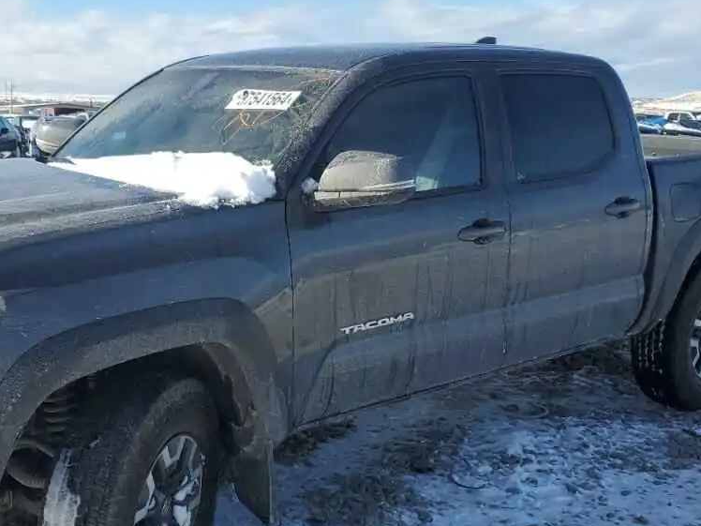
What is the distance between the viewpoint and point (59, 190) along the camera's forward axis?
3.24m

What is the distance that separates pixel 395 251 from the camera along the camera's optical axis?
3514mm

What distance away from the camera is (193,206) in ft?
9.90

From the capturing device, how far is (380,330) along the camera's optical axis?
3.51 meters

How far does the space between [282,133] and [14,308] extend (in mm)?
1328

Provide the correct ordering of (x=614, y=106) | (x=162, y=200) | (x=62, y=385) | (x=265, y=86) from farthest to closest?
(x=614, y=106)
(x=265, y=86)
(x=162, y=200)
(x=62, y=385)

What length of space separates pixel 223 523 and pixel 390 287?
1159 millimetres

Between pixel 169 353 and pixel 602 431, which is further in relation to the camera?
pixel 602 431

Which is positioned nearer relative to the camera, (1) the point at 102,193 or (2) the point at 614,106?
(1) the point at 102,193

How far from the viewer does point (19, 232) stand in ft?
8.69

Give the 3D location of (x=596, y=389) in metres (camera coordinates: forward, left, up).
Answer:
(5.67, -1.44, -0.75)

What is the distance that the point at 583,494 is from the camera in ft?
13.7

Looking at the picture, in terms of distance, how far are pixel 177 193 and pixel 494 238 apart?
1394 mm

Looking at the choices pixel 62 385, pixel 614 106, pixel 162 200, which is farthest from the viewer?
pixel 614 106

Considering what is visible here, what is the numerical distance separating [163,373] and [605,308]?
8.06 feet

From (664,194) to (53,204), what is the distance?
3142 mm

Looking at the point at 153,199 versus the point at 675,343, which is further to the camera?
the point at 675,343

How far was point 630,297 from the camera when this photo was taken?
15.4 feet

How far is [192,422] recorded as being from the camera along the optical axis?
296 cm

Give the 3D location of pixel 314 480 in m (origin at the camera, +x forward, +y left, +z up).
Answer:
(4.13, 0.16, -0.96)

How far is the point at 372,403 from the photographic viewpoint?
3.61m

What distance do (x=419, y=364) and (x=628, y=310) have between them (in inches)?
59.0

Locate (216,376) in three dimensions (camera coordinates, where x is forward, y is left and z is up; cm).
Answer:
(308, 44, -38)
